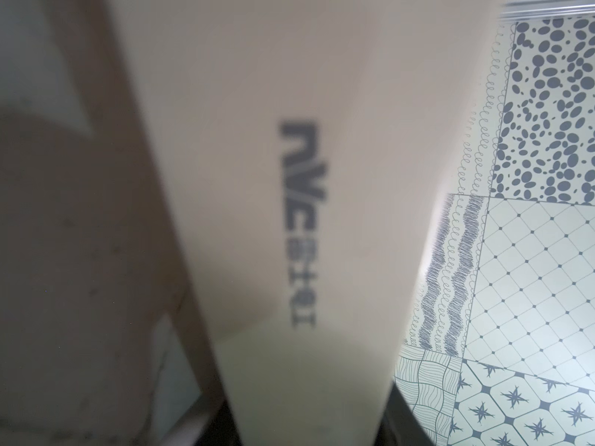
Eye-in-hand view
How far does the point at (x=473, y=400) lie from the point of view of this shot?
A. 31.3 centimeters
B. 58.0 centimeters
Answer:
B
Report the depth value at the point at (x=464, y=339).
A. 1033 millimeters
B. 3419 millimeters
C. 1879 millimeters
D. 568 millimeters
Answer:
D
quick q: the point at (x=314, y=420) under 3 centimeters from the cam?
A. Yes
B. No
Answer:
B
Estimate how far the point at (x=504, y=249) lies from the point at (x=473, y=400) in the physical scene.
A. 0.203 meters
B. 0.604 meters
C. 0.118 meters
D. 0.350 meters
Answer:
D
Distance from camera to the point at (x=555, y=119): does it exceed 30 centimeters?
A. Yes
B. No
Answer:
A
